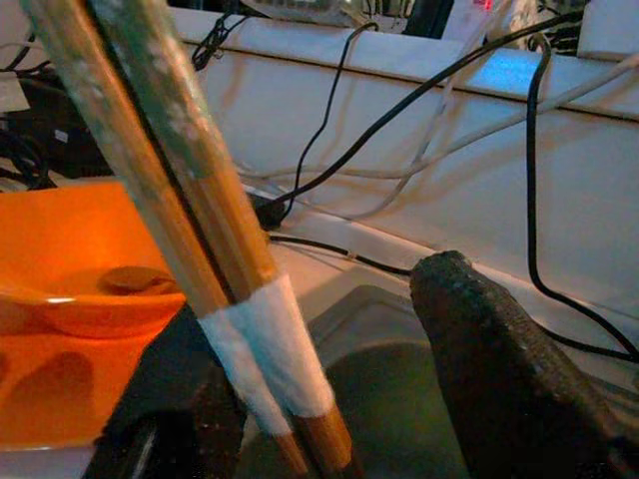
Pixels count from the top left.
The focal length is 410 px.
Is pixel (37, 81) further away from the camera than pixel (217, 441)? Yep.
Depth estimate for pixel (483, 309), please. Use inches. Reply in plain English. Looks like 2.8 in.
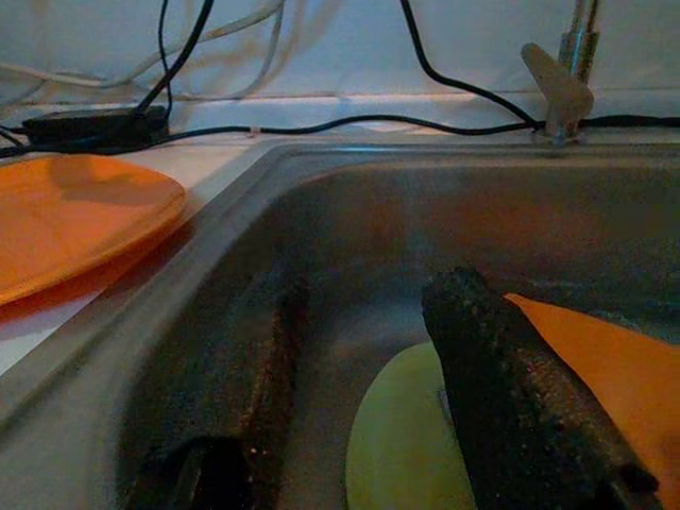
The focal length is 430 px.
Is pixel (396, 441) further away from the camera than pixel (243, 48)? Nope.
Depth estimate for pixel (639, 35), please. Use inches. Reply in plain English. Looks like 15.1 in.
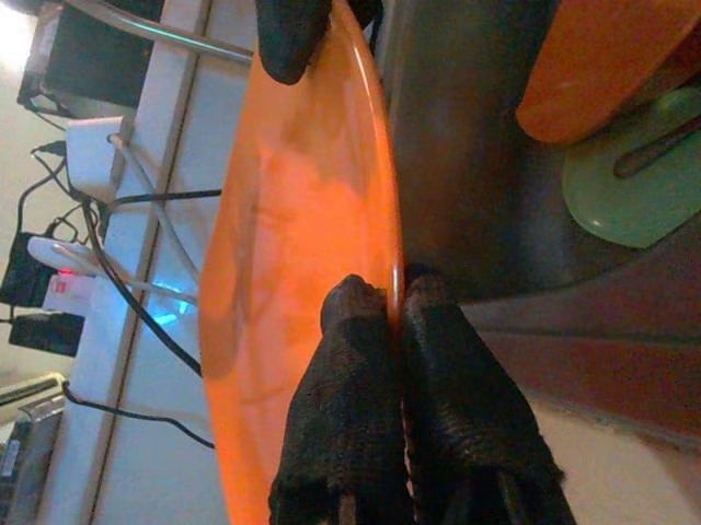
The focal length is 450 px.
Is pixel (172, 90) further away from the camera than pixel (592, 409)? Yep.
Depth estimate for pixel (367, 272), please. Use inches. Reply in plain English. Looks like 4.6 in.
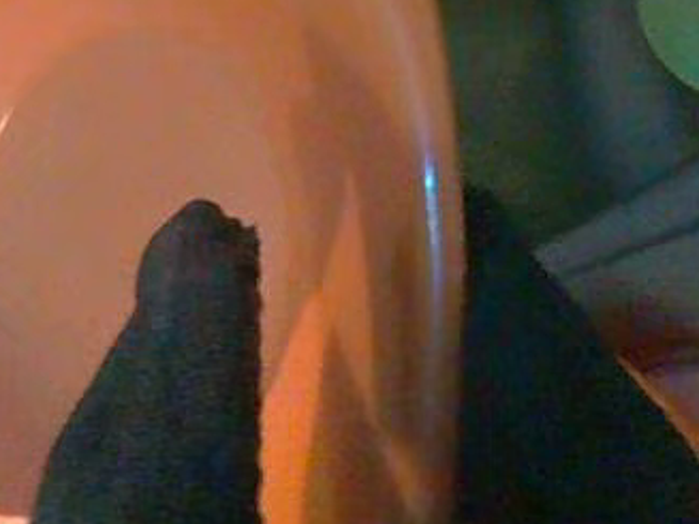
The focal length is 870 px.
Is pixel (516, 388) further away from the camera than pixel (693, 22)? Nope.
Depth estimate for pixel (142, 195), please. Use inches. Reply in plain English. Looks like 6.3 in.
